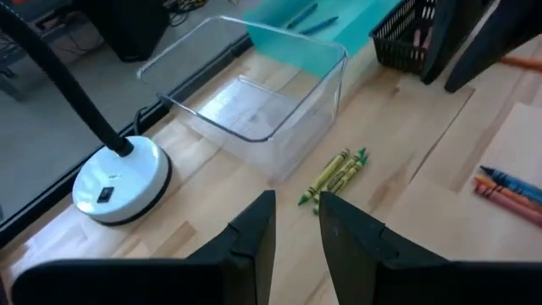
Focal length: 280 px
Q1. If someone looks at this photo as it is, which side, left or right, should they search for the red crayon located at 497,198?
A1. right

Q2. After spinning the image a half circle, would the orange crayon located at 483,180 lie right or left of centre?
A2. left

